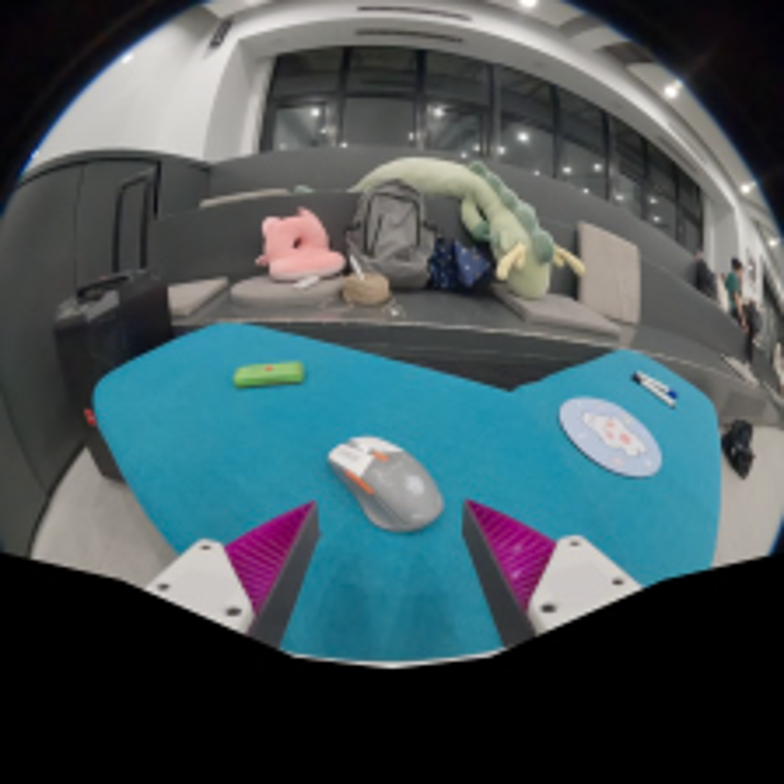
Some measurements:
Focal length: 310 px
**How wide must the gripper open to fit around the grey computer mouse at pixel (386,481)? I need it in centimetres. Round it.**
Probably around 6 centimetres.

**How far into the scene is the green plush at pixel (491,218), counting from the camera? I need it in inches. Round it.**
Looks like 40 inches.

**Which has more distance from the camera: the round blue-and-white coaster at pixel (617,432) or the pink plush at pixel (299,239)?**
The pink plush, it's more distant.

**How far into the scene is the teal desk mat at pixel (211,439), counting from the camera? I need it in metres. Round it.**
It's 0.33 metres away.

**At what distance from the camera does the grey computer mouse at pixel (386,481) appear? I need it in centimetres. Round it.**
Somewhere near 26 centimetres.

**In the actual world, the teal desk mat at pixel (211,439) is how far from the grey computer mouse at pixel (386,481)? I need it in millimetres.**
Close to 229 millimetres.

